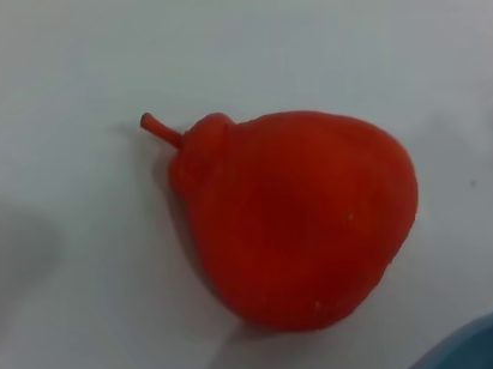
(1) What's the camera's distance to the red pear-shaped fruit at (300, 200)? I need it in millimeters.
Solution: Looks like 237 millimeters.
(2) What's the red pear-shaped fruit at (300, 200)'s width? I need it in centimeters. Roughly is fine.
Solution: Roughly 8 centimeters.
